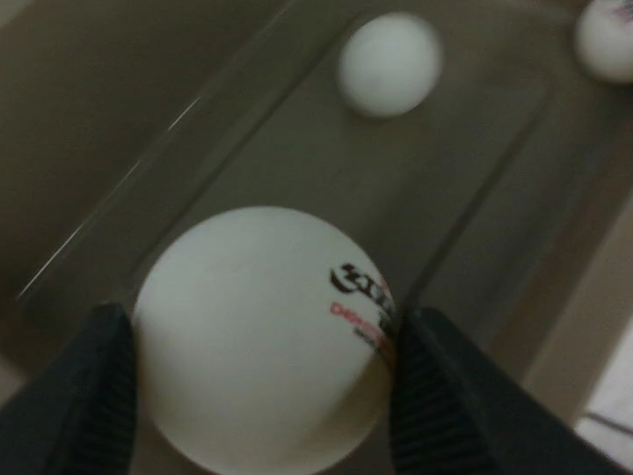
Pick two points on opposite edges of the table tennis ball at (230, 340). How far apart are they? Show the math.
Physical size: about 3.6 cm
Edge pixels: (136, 340), (391, 340)
Size in pixels = 391 - 136 = 255 px
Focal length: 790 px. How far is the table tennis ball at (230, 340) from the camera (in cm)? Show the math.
Distance from the camera = focal length * physical size / size in pixels = 790 * 3.6 / 255 = 11.2 cm
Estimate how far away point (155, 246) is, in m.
0.321
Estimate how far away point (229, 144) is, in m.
0.344
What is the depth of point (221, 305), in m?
0.108
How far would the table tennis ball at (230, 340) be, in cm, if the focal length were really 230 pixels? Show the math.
Distance from the camera = focal length * physical size / size in pixels = 230 * 3.6 / 255 = 3.2 cm
